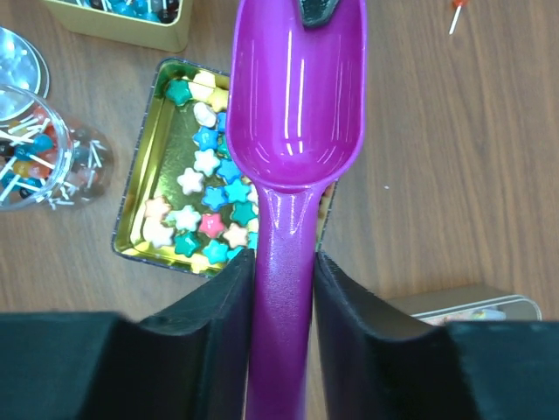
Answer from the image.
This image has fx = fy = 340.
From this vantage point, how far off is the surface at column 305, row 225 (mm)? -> About 129 mm.
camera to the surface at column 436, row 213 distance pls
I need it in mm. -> About 378 mm.
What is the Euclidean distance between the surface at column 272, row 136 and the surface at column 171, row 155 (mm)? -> About 201 mm.
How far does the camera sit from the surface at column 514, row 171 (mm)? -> About 393 mm.
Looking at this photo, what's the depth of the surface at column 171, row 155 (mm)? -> About 326 mm.
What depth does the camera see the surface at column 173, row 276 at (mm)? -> About 334 mm.
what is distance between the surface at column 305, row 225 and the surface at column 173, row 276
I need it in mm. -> About 243 mm.
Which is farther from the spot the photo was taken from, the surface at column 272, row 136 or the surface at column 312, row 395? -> The surface at column 312, row 395.
